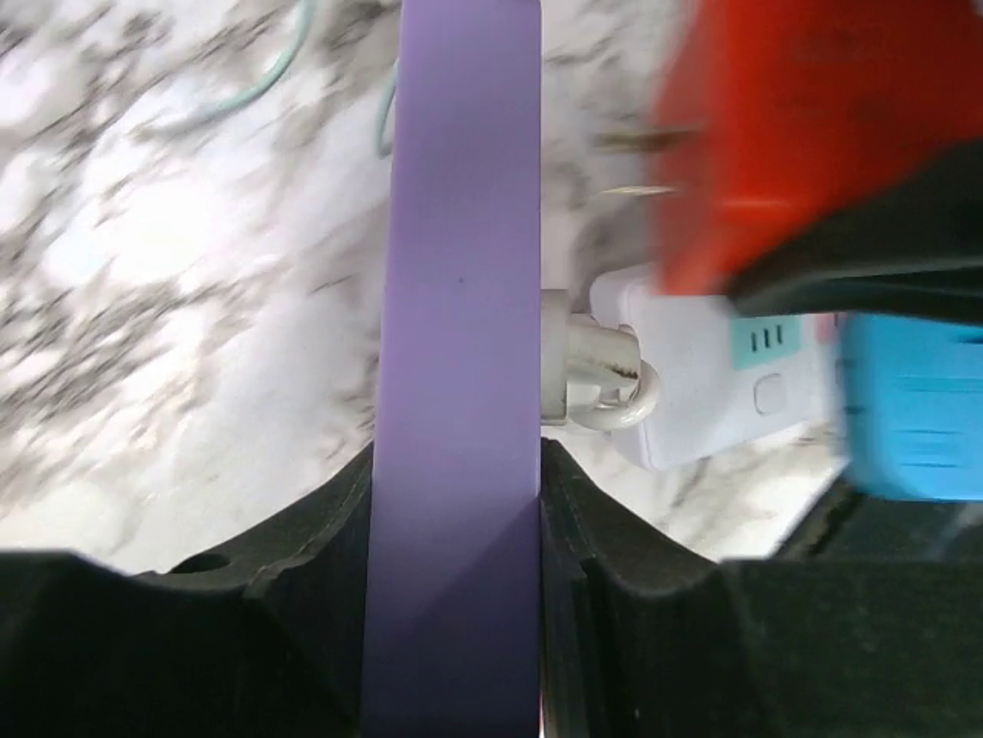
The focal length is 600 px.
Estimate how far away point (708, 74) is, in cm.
12.5
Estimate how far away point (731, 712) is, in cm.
3.3
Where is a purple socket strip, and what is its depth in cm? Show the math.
Position in the image: (452, 603)
Opposite edges: (381, 368), (537, 369)
Span in the image = sqrt((537 - 381)^2 + (369 - 368)^2) = 156 px
Real span ≈ 2.9 cm
Distance = focal length * real span / span in the image = 600 * 2.9 / 156 = 11.2 cm
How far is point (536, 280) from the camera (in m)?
0.117
